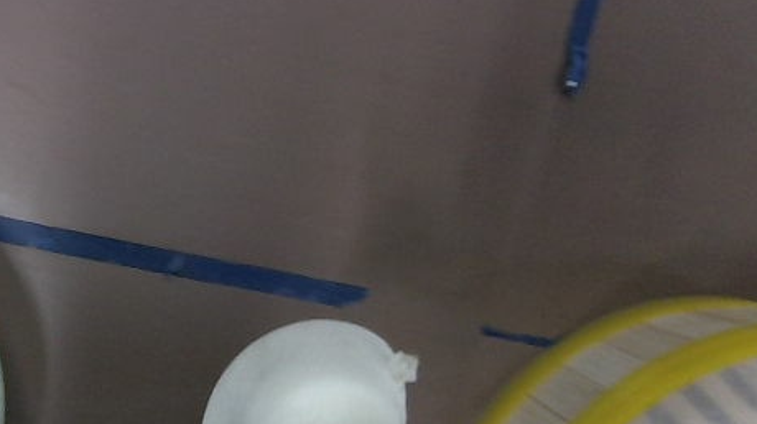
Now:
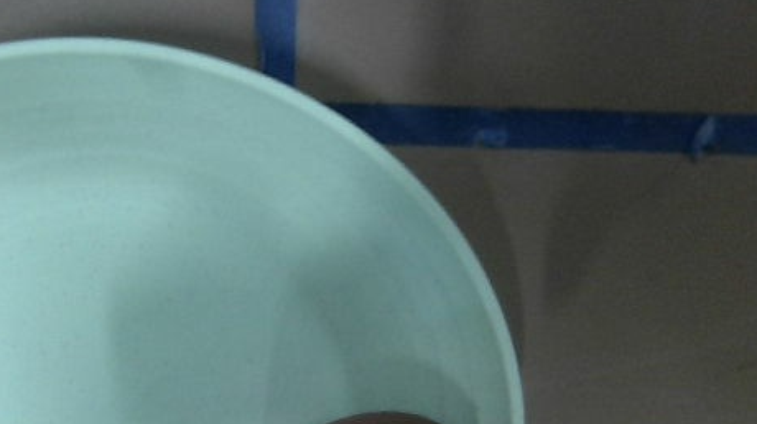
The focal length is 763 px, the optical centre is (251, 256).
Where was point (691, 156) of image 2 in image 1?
[165, 276]
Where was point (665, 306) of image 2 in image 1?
[147, 371]
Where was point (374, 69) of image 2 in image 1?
out of view
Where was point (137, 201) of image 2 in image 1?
out of view
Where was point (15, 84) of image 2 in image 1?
out of view
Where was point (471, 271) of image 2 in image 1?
out of view
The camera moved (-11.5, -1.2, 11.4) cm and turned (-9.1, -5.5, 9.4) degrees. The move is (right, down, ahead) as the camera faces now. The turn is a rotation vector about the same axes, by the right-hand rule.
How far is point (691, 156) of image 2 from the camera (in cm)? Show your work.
Same point in image 1: (165, 276)
Lens distortion: small
Without the rotation = (165, 276) rotated by (9.1, 5.5, -9.4) degrees = (233, 163)
Disparity in x = 233 - 691 = -458 px
Pixels from centre = 233 - 251 = -18 px
Depth = (focal length × move right - pixels from centre × move ahead) / disparity = (763 × (-11.5) - (-18) × 11.4) / (-458) = (-8774.5 - (-205.2)) / (-458) = -8569.3 / (-458) = 18.7 cm
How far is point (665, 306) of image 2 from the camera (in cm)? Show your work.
Same point in image 1: (147, 371)
Lens distortion: small
Without the rotation = (147, 371) rotated by (9.1, 5.5, -9.4) degrees = (231, 258)
Disparity in x = 231 - 665 = -434 px
Pixels from centre = 231 - 251 = -20 px
Depth = (focal length × move right - pixels from centre × move ahead) / disparity = (763 × (-11.5) - (-20) × 11.4) / (-434) = (-8774.5 - (-228)) / (-434) = -8546.5 / (-434) = 19.7 cm
